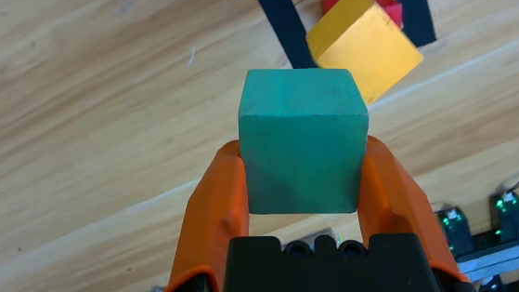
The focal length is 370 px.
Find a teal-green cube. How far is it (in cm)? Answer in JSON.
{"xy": [304, 118], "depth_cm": 11.3}
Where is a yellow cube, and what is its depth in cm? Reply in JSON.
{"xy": [356, 39], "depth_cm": 17.2}
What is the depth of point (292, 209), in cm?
13.1
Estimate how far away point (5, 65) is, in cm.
25.1
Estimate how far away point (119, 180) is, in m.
0.31
